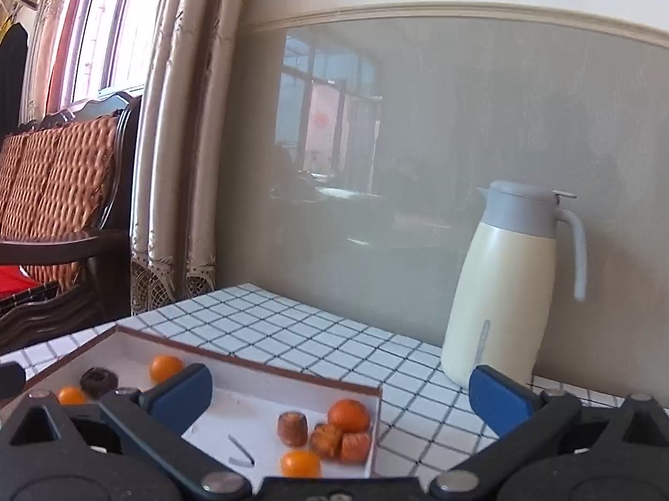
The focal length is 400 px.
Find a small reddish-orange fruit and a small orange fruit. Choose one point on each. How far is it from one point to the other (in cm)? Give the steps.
Small reddish-orange fruit: pixel (70, 394), depth ≈ 31.8 cm
Small orange fruit: pixel (346, 414), depth ≈ 38.2 cm
Difference across the image ≈ 27.6 cm
Depth difference = 38.2 − 31.8 = 6.4 cm
Total distance = √(difference across the image² + depth difference²) = √(27.6² + 6.4²) = 28.3 cm
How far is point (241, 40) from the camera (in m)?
0.773
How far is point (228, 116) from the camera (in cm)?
81.9
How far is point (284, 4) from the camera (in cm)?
71.2
